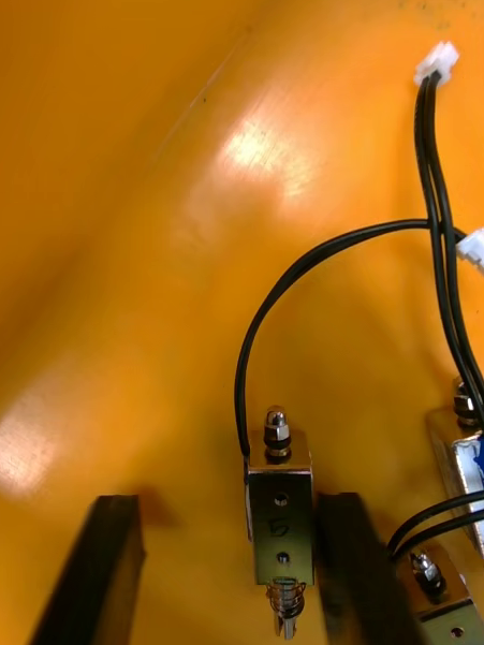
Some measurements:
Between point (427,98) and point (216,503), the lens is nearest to point (427,98).
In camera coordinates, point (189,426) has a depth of 0.10 m.
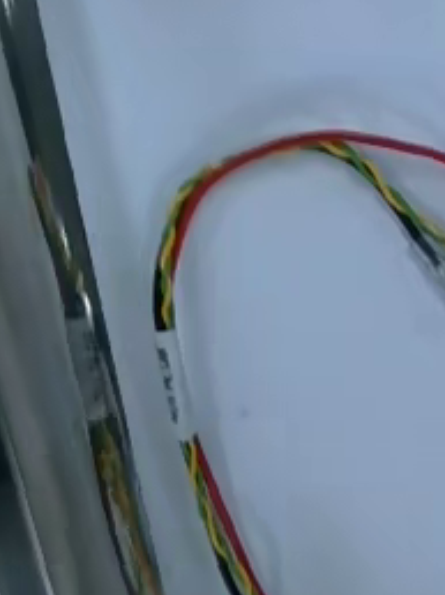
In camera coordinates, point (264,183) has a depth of 0.17 m.
